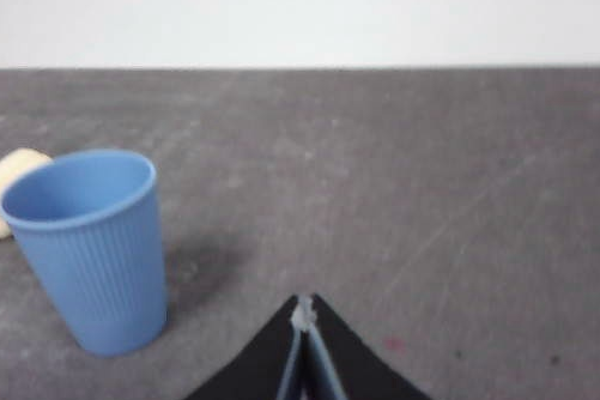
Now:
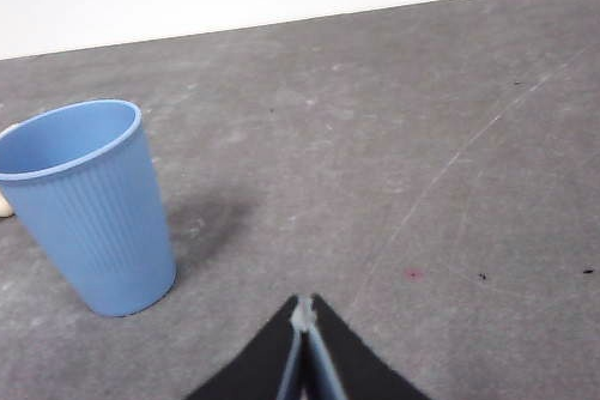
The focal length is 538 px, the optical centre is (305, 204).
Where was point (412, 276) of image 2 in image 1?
[393, 346]
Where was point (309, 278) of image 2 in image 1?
hidden
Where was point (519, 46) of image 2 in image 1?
[508, 124]
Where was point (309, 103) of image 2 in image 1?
[307, 156]
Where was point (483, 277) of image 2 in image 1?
[458, 354]
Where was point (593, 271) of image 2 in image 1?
[559, 360]
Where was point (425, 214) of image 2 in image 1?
[409, 285]
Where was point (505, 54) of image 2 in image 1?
[495, 131]
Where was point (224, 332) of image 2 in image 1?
hidden
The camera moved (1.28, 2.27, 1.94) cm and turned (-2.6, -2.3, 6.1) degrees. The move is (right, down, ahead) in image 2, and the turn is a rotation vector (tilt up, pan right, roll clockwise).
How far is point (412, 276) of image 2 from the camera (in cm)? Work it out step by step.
Same point in image 1: (393, 346)
Lens distortion: small
With the camera's turn undone = (393, 346) rotated by (2.6, 2.3, -6.1) degrees = (428, 310)
Shift in y = 310 − 276 = 34 px
Pixels from centre = 310 − 204 = 106 px
Depth = (focal length × move down − pixels from centre × move ahead) / shift = (538 × 2.27 − 106 × 1.94) / 34 = (1221.26 − 205.64) / 34 = 1015.62 / 34 = 29.9 cm
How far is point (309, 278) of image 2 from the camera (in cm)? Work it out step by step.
Same point in image 1: hidden, so can't triangulate
Estimated depth ≈ 31.3 cm
